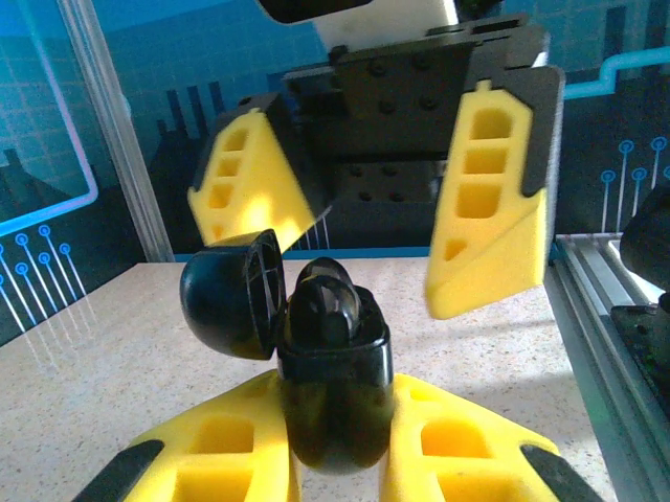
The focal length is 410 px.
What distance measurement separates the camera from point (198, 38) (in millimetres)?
648

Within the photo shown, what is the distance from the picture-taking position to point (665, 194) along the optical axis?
0.28 metres

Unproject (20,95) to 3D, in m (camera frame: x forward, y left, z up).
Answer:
(0.599, 0.468, 0.230)

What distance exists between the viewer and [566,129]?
54.8 cm

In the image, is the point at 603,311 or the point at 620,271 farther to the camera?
the point at 620,271

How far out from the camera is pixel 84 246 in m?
0.69

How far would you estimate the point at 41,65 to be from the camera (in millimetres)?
630

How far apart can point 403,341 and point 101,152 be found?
636mm

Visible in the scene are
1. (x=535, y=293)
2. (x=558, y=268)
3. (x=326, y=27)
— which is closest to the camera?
(x=326, y=27)

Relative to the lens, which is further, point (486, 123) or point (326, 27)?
point (326, 27)

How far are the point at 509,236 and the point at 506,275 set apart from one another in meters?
0.01

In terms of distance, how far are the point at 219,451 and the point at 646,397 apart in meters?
0.37

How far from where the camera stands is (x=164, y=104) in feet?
2.33

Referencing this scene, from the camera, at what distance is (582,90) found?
0.53 meters

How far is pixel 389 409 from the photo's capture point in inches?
2.68

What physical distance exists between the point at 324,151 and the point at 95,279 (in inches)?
26.48

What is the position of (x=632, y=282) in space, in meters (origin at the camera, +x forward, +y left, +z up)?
(0.461, -0.341, -0.037)

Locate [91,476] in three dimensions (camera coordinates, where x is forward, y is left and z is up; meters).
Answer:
(0.325, 0.197, -0.183)

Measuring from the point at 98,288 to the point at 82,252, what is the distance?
0.220 feet

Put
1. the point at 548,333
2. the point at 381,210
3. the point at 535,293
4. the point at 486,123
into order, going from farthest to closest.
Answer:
the point at 381,210, the point at 535,293, the point at 548,333, the point at 486,123

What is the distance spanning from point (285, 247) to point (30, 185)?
0.63 meters

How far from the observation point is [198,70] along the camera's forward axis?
0.67m

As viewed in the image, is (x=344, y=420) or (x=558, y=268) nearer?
(x=344, y=420)
